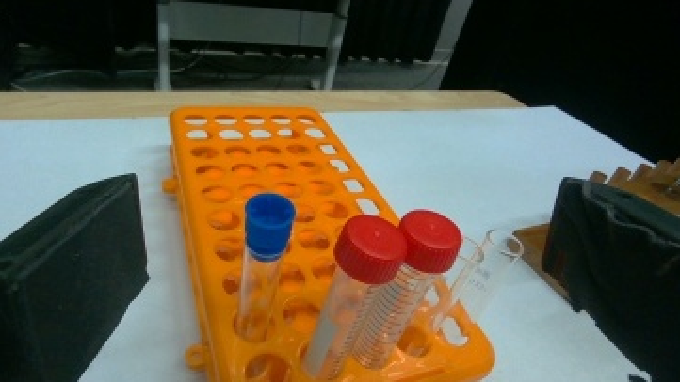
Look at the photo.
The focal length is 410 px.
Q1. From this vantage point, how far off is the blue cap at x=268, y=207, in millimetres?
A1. Approximately 137 mm.

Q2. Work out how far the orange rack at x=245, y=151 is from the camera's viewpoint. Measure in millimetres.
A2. The depth is 290 mm.

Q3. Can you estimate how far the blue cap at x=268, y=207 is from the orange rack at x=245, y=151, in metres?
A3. That's roughly 0.158 m.

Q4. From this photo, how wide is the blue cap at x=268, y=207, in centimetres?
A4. Best guess: 1.4 cm.

